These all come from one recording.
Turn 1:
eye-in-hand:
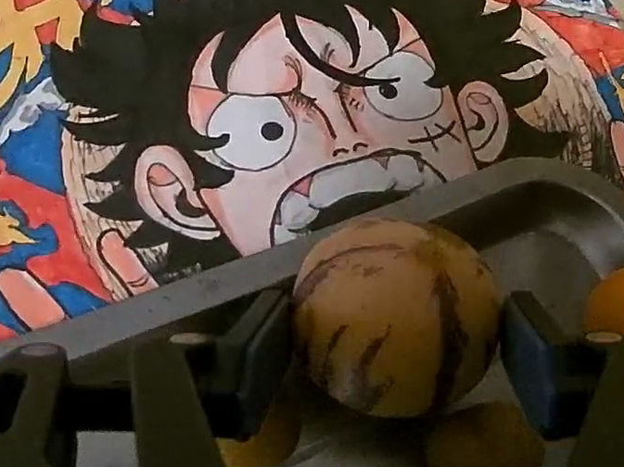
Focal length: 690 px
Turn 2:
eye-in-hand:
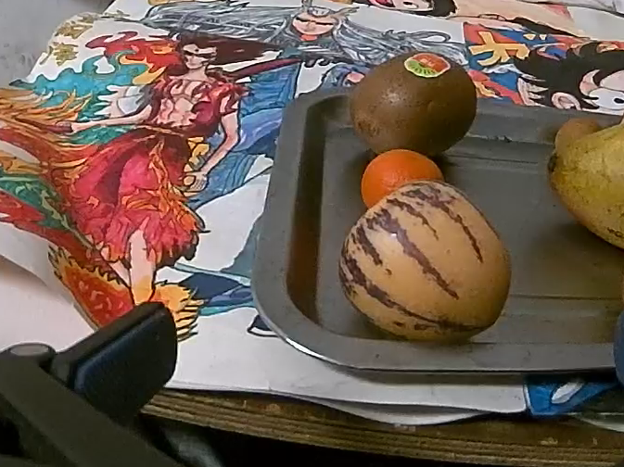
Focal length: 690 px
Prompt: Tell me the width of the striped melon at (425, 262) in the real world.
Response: Around 51 mm, I'd say.

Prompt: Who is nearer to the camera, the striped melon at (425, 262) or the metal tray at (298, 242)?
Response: The striped melon, I think.

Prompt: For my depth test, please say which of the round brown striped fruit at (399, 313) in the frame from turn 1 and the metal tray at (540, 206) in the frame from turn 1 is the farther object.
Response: Probably the metal tray.

